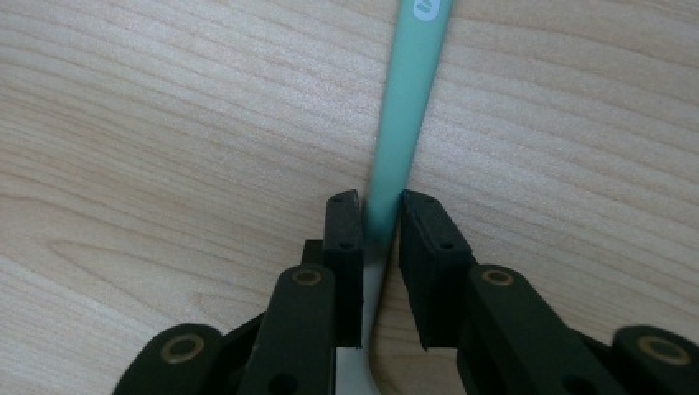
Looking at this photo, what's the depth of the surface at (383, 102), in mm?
101 mm.
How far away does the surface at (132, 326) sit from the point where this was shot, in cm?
11.1 cm.
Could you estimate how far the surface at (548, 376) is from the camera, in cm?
4.8 cm.
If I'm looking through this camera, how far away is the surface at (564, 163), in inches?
4.1 in.
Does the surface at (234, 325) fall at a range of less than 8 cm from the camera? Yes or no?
No.
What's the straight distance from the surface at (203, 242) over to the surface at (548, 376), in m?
0.094 m.
